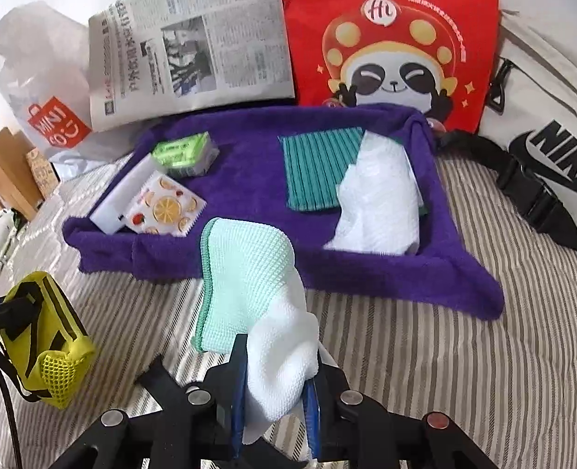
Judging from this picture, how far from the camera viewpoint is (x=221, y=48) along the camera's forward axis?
281 mm

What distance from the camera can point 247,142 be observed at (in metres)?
0.33

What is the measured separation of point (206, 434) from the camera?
0.06m

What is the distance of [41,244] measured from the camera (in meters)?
0.30

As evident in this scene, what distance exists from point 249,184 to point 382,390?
8.58 inches

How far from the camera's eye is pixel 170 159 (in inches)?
11.35

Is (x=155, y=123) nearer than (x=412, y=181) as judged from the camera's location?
No

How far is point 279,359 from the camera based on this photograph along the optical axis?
0.283 ft

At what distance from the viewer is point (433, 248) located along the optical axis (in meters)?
0.17

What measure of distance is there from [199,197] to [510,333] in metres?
0.30

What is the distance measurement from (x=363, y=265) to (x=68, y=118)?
1.349ft

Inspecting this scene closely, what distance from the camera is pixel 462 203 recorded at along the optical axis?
24.2cm

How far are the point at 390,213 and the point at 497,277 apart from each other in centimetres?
11.8

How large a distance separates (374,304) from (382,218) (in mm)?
60

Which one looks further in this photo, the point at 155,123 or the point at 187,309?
the point at 155,123

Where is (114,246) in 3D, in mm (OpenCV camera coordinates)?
(-152, 6, 216)

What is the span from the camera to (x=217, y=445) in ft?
0.18

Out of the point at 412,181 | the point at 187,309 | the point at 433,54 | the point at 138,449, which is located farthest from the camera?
the point at 433,54

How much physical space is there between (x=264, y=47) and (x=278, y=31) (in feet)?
0.09

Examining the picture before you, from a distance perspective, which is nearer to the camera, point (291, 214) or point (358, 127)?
point (291, 214)

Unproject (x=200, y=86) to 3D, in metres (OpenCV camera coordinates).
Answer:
(-0.107, -0.192, 0.317)

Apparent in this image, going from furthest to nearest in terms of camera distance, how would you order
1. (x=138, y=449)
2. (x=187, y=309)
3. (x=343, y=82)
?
1. (x=343, y=82)
2. (x=187, y=309)
3. (x=138, y=449)

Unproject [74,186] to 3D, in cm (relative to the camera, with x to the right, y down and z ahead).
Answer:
(-34.9, -9.1, 37.1)
